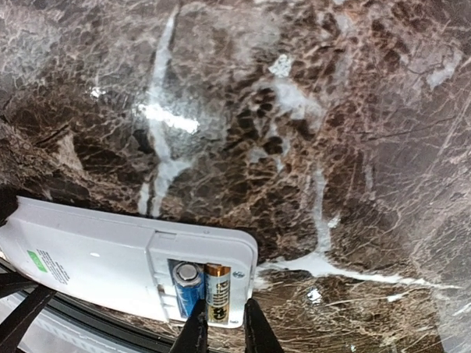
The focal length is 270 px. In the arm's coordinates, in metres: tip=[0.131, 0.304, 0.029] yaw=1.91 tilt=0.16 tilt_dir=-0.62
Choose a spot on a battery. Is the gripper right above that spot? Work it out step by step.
Battery: pixel (217, 274)
Going straight down, the gripper lands at: (231, 275)
Gap right in the image ≈ -0.003 m
Gap up in the image ≈ 0.020 m
Image right, in the arm's axes = (cos(yaw), sin(yaw)) = (cos(1.91), sin(1.91)) = (-0.333, 0.943)
Image up, in the arm's axes = (-sin(yaw), cos(yaw)) = (-0.943, -0.333)
Move = gap right · image right + gap up · image up = -0.003 · (-0.333, 0.943) + 0.020 · (-0.943, -0.333) = (-0.018, -0.009) m
New position = tip + move = (0.131, 0.304) + (-0.018, -0.009) = (0.113, 0.295) m
Length of the move = √((-0.018)² + (-0.009)²) = 0.02012 m
Lined up (within 0.02 m)? 0.02012 ≥ 0.02, so no
